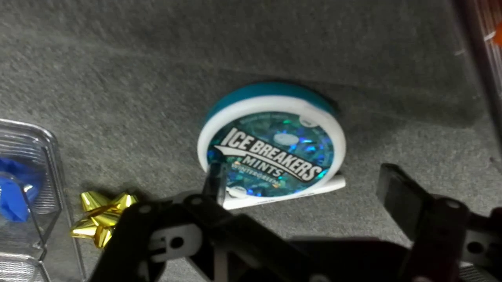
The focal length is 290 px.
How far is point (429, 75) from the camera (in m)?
0.14
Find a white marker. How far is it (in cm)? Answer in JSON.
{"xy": [282, 198], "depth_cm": 19.5}
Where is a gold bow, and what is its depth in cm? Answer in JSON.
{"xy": [106, 221], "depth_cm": 19.4}
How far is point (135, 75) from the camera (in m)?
0.14
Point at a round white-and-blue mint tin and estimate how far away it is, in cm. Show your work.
Position in the image: (270, 132)
Edge pixels: (199, 137), (345, 141)
Size in the image = √((345 − 199)² + (141 − 137)²) = 146 px
True size ≈ 7.6 cm
Distance from the camera = focal length × true size / size in the image = 290 × 7.6 / 146 = 15.1 cm
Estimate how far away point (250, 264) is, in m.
0.08
